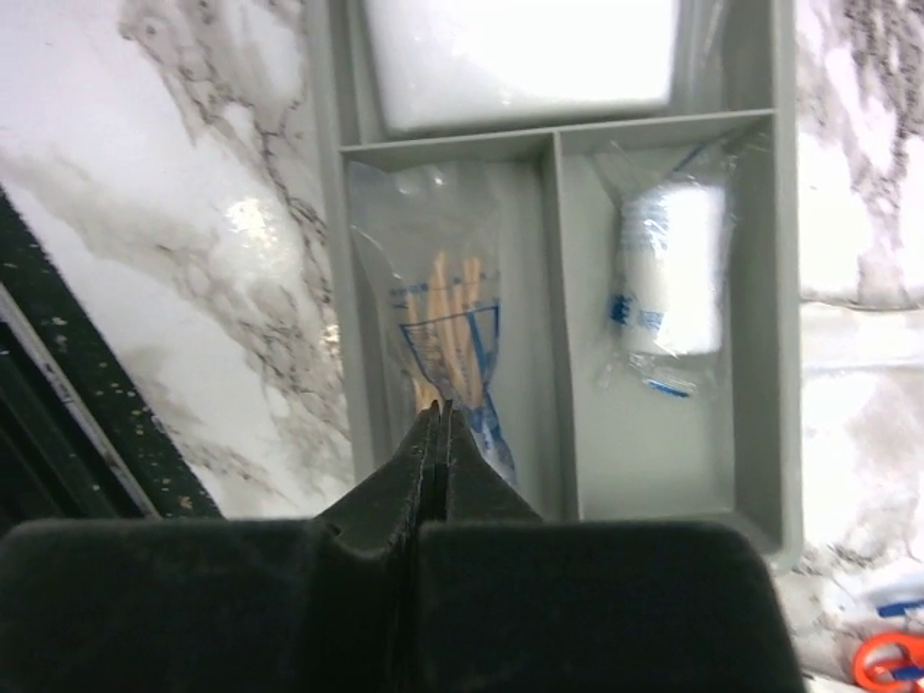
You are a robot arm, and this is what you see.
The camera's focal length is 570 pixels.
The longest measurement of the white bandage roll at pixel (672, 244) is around 5.4 centimetres.
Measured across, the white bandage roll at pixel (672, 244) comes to 3.1 centimetres.
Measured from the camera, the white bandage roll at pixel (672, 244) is 17.6 centimetres away.
